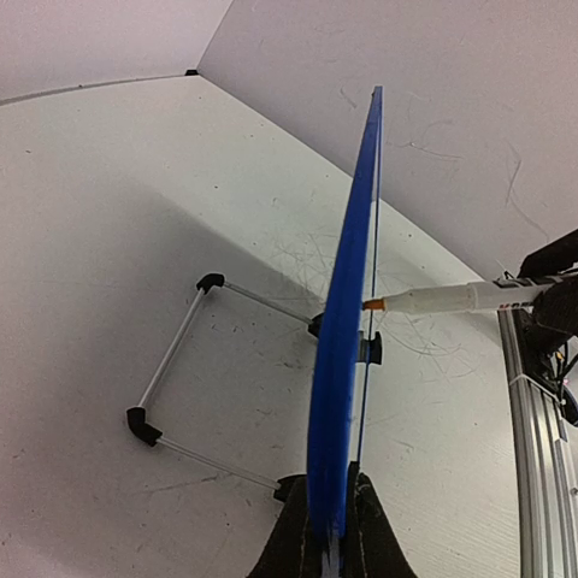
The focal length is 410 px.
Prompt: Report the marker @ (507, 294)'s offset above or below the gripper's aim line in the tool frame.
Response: up: 2.8 centimetres

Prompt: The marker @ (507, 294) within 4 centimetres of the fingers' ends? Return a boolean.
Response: false

